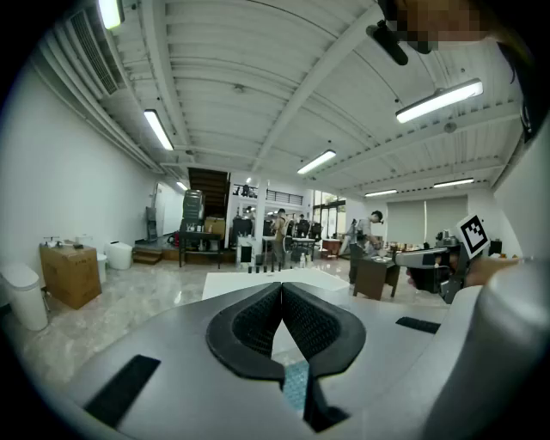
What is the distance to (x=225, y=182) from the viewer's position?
13.435 ft

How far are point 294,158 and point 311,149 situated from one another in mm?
566

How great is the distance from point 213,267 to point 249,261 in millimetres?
908

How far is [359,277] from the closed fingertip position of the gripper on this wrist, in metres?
2.23

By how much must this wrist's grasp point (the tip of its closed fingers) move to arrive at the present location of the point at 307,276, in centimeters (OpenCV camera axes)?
(35.0, 67.9, 144.1)

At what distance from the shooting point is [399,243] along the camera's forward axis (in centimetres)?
419.2

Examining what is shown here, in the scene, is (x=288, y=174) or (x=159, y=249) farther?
(x=288, y=174)

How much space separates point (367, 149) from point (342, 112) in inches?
46.39

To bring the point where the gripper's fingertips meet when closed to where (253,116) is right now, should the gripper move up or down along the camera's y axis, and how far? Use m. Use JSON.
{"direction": "up", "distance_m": 1.715}

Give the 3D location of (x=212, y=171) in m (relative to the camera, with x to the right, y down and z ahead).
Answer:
(-2.115, -1.516, 3.742)

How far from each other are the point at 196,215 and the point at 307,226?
363.9cm

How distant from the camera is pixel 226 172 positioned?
388.6cm

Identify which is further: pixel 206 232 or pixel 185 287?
pixel 206 232

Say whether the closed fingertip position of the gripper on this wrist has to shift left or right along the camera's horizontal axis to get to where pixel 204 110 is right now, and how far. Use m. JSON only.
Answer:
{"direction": "left", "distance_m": 1.197}

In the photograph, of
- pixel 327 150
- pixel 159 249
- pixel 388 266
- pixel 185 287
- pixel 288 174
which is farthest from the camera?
pixel 288 174

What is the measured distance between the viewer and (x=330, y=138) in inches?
84.45

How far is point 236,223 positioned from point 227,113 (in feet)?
9.14

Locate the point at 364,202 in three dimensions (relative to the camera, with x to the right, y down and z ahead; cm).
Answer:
(352.5, -67.8, 475.4)

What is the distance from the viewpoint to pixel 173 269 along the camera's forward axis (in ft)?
7.58

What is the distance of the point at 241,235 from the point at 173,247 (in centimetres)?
201.5

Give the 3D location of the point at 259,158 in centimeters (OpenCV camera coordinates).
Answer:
(-44.0, -139.5, 281.8)

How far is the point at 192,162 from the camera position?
117.69 inches

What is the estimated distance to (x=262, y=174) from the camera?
3.80 metres

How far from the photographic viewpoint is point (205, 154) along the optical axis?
2.93 m

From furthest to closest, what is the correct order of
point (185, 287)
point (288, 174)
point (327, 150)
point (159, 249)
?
1. point (288, 174)
2. point (159, 249)
3. point (327, 150)
4. point (185, 287)

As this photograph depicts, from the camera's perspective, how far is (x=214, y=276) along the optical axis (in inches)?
50.37

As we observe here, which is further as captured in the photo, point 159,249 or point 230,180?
point 230,180
